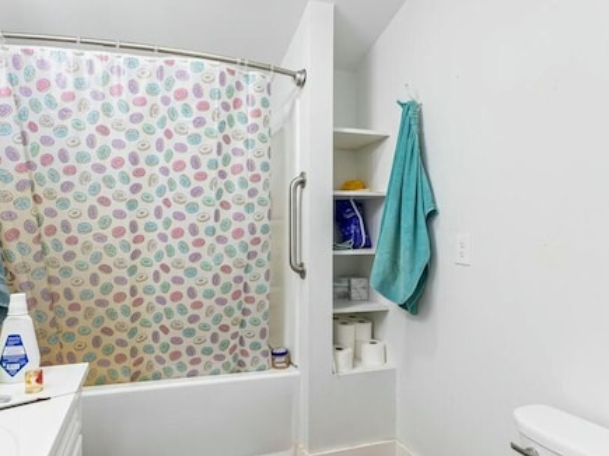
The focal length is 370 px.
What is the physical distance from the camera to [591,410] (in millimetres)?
1073

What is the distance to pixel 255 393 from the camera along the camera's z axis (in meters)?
1.64

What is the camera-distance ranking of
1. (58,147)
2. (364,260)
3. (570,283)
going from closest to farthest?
(570,283)
(58,147)
(364,260)

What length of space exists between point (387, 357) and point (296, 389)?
0.49 metres

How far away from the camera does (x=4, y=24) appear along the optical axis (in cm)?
160

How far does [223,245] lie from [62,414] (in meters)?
0.97

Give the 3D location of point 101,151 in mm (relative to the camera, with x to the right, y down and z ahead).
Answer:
(-858, -320, 1468)

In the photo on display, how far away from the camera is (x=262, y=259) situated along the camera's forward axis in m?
1.74

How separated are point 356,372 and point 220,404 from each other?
2.12ft

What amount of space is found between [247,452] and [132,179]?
1.32m

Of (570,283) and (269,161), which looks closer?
(570,283)

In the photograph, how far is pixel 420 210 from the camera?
160 centimetres

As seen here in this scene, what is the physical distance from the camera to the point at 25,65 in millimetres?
1366

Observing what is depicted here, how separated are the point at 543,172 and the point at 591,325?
0.45 m

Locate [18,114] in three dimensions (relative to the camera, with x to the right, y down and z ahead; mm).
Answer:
(-1130, -451, 1343)

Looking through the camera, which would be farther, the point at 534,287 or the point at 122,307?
the point at 122,307

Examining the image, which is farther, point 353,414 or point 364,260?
point 364,260

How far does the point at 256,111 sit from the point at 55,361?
142cm

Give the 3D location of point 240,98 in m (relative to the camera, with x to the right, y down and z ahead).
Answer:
(-0.31, -0.60, 1.71)

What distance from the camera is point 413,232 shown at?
160 cm

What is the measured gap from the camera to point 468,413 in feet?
4.74

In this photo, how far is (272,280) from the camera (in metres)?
2.03

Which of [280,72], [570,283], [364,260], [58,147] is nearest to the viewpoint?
[570,283]
